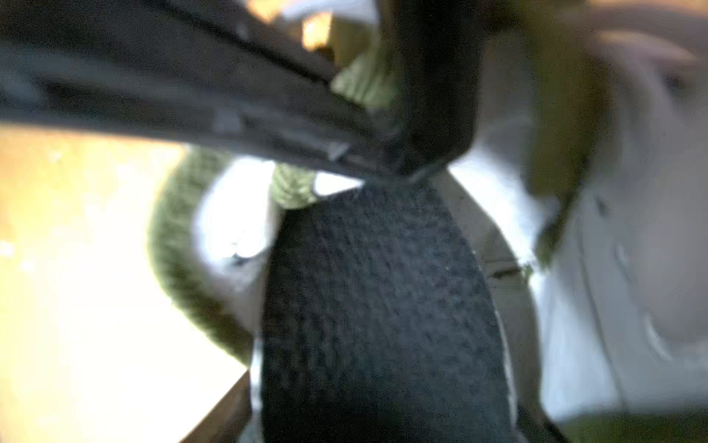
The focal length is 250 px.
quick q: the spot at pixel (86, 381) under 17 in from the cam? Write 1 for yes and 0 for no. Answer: 1
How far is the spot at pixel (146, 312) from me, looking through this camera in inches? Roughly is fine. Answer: Approximately 7 in
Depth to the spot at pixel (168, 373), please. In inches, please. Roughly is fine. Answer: Approximately 7 in
